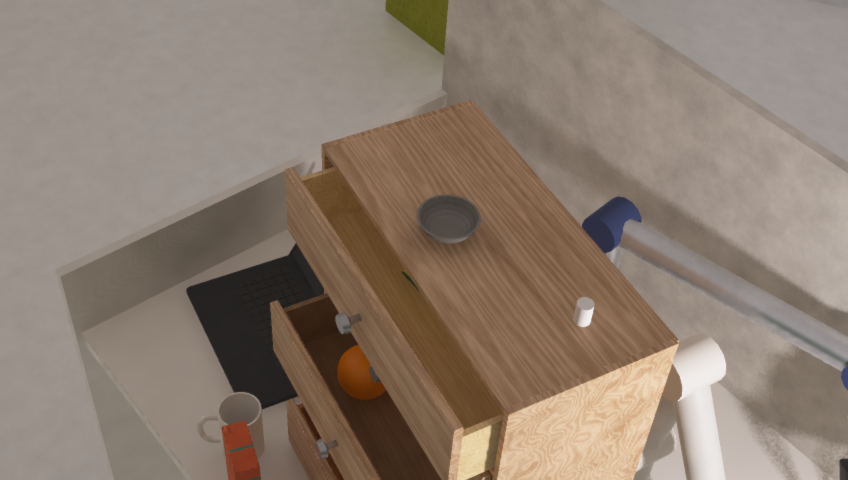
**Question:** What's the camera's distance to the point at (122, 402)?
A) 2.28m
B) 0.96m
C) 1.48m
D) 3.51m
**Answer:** A

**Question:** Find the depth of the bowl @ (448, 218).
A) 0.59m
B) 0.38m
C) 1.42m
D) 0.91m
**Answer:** C

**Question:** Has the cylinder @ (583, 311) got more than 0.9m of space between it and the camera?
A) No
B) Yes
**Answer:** B

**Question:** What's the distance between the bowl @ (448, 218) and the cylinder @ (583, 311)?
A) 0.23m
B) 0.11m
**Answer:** A

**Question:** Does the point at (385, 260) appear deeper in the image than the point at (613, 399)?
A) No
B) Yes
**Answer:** B

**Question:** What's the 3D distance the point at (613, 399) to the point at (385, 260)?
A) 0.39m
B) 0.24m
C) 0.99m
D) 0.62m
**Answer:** A

